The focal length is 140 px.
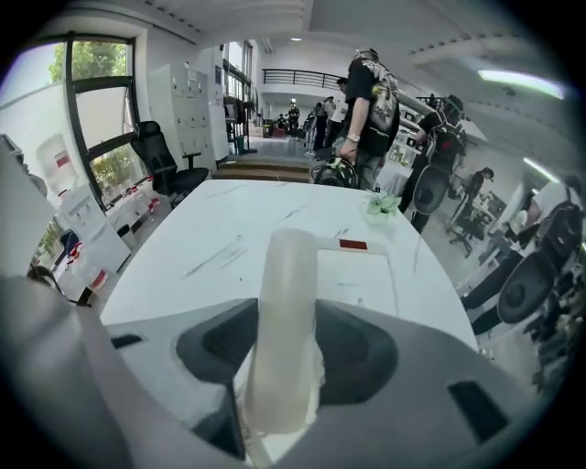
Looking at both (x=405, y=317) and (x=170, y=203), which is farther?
(x=170, y=203)

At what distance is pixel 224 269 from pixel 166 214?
6.305 feet

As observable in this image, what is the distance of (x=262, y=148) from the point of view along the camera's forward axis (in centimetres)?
320.7

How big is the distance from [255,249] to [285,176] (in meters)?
2.315

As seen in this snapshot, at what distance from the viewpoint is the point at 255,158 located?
2.598 metres

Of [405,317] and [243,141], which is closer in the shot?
[405,317]

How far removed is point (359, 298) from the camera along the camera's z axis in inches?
4.89

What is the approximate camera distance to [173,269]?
0.193 m

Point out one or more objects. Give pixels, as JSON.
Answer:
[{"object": "telephone handset", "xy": [283, 303]}]

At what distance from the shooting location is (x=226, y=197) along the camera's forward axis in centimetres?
36.9

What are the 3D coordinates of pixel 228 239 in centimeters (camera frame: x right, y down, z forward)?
(-11.5, 1.1, 25.4)

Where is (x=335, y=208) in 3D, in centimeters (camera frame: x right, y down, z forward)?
(12.7, -6.9, 35.8)

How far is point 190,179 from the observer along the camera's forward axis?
117.7 cm

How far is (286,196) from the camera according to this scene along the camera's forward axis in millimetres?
388

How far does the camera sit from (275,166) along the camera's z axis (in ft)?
7.943

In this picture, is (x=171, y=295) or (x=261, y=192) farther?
(x=261, y=192)

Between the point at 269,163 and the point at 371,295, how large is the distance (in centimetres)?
273.7

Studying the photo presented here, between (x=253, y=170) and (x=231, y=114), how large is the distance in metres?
2.079
